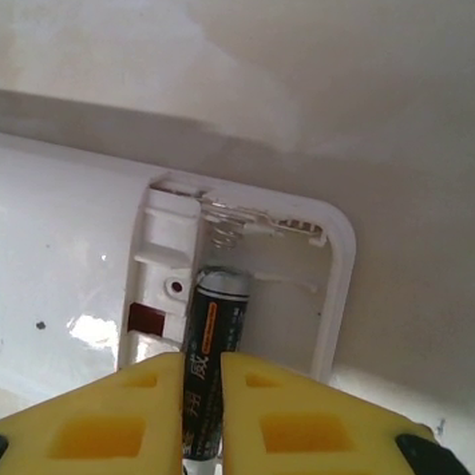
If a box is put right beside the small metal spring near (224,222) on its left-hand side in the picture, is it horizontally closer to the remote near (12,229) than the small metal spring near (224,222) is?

yes

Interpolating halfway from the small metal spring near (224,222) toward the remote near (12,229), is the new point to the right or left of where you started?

left

